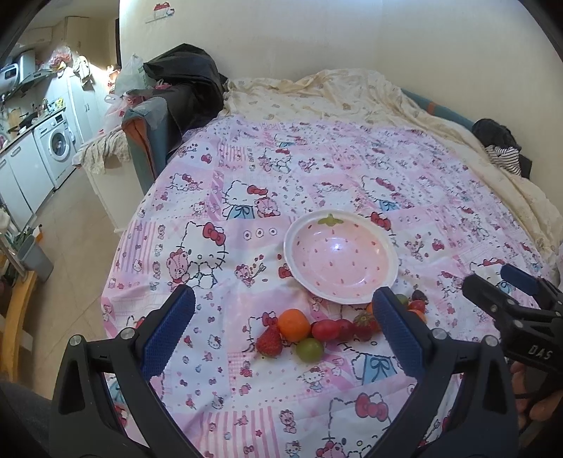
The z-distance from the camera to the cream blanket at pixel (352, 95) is 120.9 cm.
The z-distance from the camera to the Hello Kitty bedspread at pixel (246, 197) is 43.8 cm.
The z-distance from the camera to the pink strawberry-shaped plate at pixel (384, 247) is 36.6 cm.
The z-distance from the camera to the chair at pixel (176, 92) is 58.1 cm.
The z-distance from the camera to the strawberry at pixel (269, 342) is 22.7 cm.
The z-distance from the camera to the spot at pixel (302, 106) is 104.8 cm.
